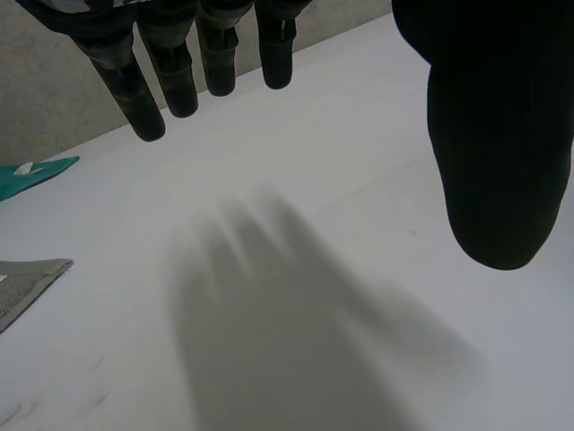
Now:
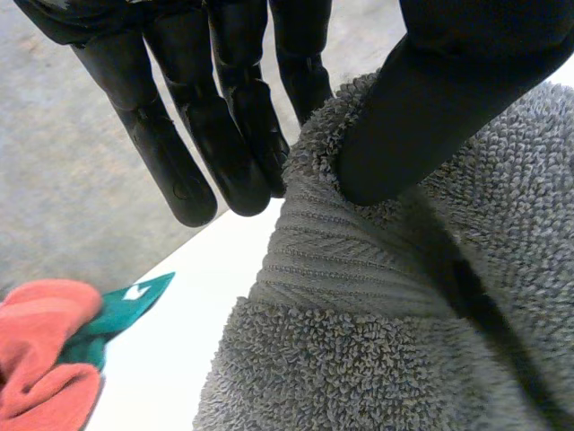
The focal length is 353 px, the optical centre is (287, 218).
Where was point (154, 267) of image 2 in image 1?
[60, 152]
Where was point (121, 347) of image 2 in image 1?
out of view
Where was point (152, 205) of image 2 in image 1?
[68, 82]
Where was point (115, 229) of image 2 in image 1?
[17, 97]
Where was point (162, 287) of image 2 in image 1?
[60, 168]
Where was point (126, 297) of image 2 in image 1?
[15, 172]
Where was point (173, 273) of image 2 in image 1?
[77, 158]
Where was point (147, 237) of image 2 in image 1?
[56, 117]
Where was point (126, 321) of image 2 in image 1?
[5, 192]
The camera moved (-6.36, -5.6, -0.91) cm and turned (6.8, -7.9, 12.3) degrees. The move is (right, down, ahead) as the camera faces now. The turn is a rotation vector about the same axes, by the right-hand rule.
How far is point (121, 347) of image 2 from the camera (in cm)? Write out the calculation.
Same point in image 1: out of view, so can't triangulate
Depth by eye ≈ 47.7 cm
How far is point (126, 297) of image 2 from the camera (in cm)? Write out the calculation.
Same point in image 1: (15, 172)
Lens distortion: small
Corrected for the turn = (15, 172) rotated by (-6.8, 7.9, -12.3) degrees = (86, 265)
Shift in x = 86 − 126 = -40 px
Pixels from centre = 86 − 287 = -201 px
Depth = (focal length × move right − pixels from centre × move ahead) ÷ shift = (353 × (-6.36) − (-201) × (-0.91)) ÷ (-40) = (-2245.08 − 182.91) ÷ (-40) = -2427.99 ÷ (-40) = 60.7 cm
